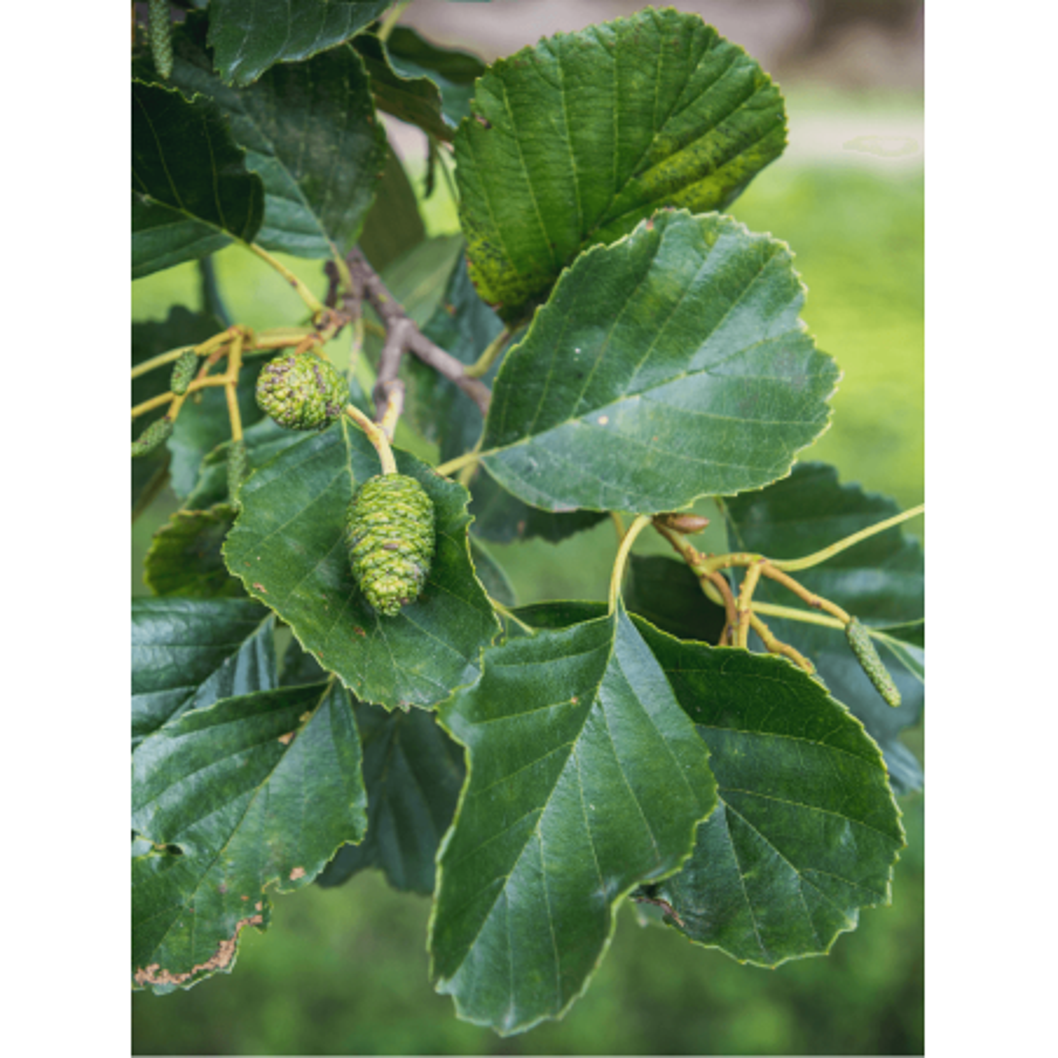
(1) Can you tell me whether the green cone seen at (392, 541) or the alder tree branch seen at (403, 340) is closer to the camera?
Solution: the green cone
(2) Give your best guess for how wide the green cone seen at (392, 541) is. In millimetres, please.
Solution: 13 mm
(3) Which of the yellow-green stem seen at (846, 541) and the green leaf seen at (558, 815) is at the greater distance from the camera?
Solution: the yellow-green stem
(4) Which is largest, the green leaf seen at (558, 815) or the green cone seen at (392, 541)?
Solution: the green leaf
